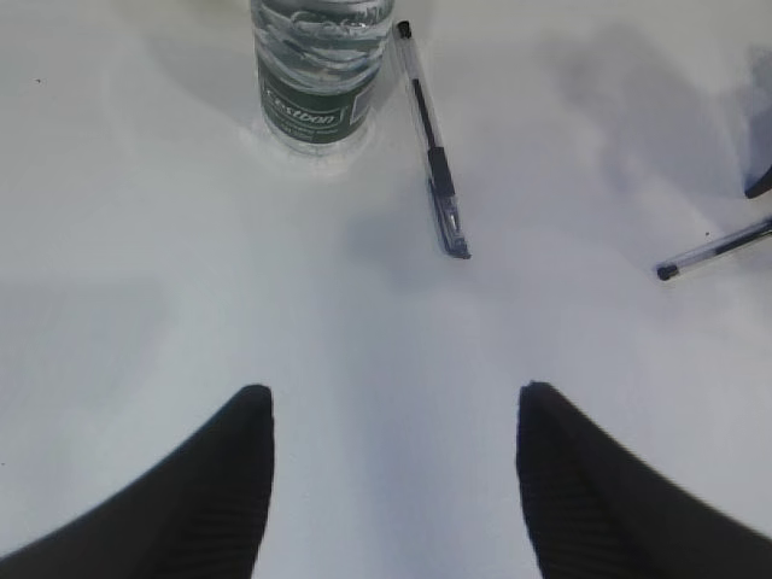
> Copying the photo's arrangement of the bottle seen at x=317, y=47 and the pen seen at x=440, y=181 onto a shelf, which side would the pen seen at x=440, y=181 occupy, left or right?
right
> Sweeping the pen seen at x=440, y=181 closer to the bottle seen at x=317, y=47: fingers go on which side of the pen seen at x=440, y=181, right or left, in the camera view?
right
